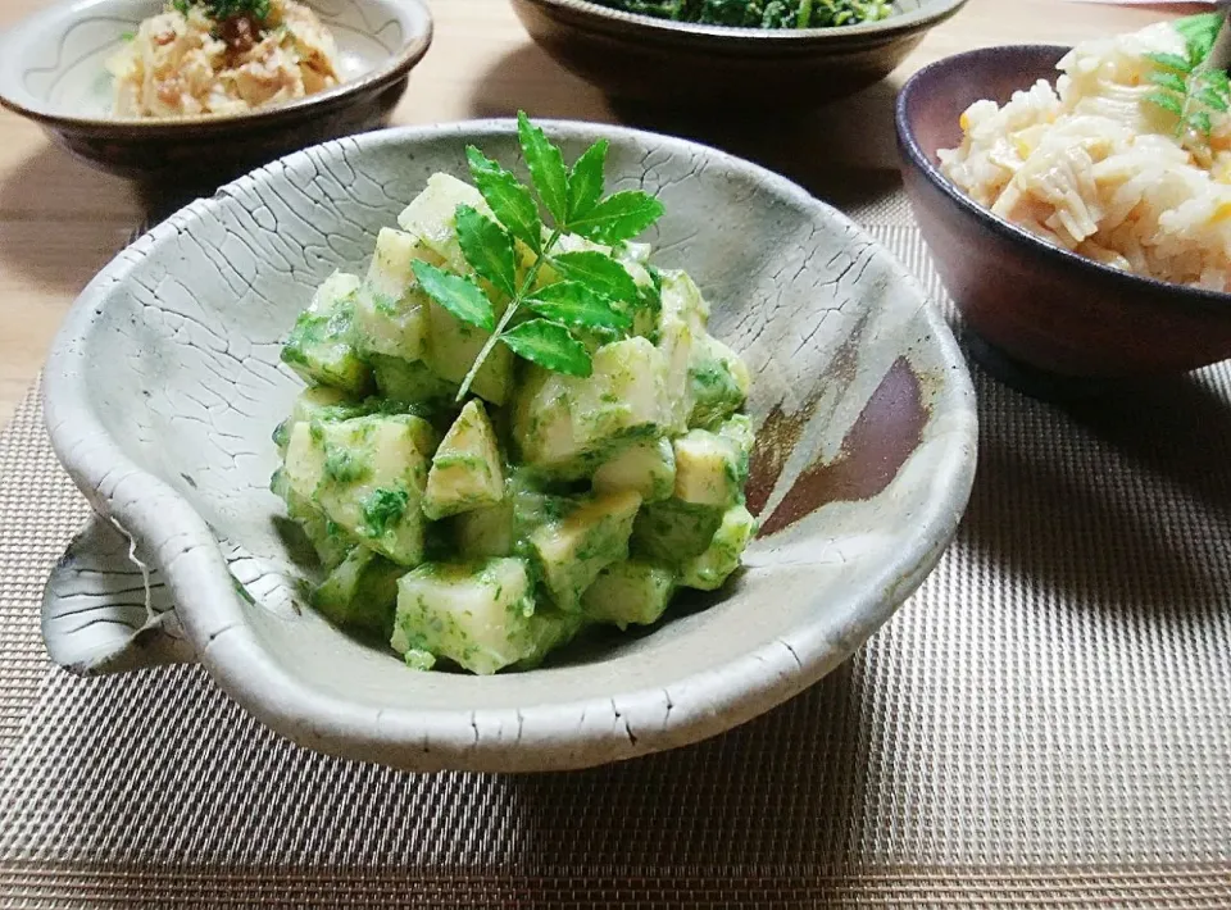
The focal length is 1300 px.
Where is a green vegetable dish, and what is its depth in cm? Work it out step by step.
Pixel: (514, 422)
Endpoints: (468, 668), (557, 149)
Size in pixels = √((557 − 468)² + (668 − 149)²) = 527 px
True size ≈ 8.8 cm
Distance from the camera = focal length × true size / size in pixels = 1300 × 8.8 / 527 = 21.7 cm
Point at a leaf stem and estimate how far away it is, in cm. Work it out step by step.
Pixel: (508, 314)
Endpoints: (457, 399), (559, 228)
Size in pixels = √((559 − 457)² + (399 − 228)²) = 199 px
True size ≈ 3.3 cm
Distance from the camera = focal length × true size / size in pixels = 1300 × 3.3 / 199 = 21.6 cm
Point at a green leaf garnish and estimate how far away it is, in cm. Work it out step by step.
Pixel: (577, 271)
Endpoints: (462, 399), (595, 142)
Size in pixels = √((595 − 462)² + (399 − 142)²) = 289 px
True size ≈ 4.8 cm
Distance from the camera = focal length × true size / size in pixels = 1300 × 4.8 / 289 = 21.6 cm
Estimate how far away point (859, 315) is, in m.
0.245
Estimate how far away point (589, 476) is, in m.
0.219
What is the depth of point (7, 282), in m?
0.317
